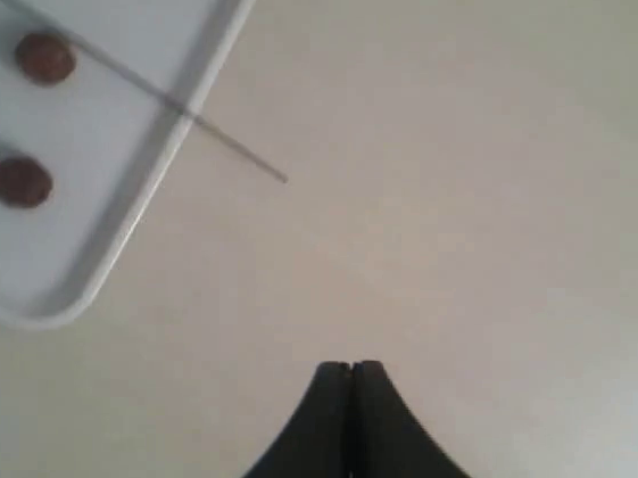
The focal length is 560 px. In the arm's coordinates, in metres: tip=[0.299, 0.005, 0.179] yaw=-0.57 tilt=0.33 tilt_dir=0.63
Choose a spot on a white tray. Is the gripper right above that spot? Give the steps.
White tray: at (105, 139)
Where the gripper would land: (298, 291)
Gap right in the picture ~ -0.102 m
Gap up in the picture ~ 0.080 m
Picture right, in the arm's axes = (cos(yaw), sin(yaw)) = (cos(-0.57), sin(-0.57)) = (0.842, -0.540)
Picture up, in the arm's axes = (-sin(yaw), cos(yaw)) = (0.540, 0.842)
Move = gap right * picture right + gap up * picture up = -0.102 * (0.842, -0.540) + 0.080 * (0.540, 0.842) = (-0.043, 0.122) m
Target = tip + move = (0.299, 0.005) + (-0.043, 0.122) = (0.256, 0.127) m
Distance to move = sqrt((-0.043)**2 + 0.122**2) = 0.129 m
Lined up (within 0.02 m)? 0.129 >= 0.02, so no
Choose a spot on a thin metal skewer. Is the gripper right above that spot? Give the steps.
Thin metal skewer: at (98, 54)
Where the gripper would land: (298, 291)
Gap right in the picture ~ -0.106 m
Gap up in the picture ~ 0.125 m
Picture right, in the arm's axes = (cos(yaw), sin(yaw)) = (cos(-0.57), sin(-0.57)) = (0.842, -0.540)
Picture up, in the arm's axes = (-sin(yaw), cos(yaw)) = (0.540, 0.842)
Move = gap right * picture right + gap up * picture up = -0.106 * (0.842, -0.540) + 0.125 * (0.540, 0.842) = (-0.022, 0.162) m
Target = tip + move = (0.299, 0.005) + (-0.022, 0.162) = (0.277, 0.167) m
Distance to move = sqrt((-0.022)**2 + 0.162**2) = 0.163 m
Lined up (within 0.02 m)? 0.163 >= 0.02, so no
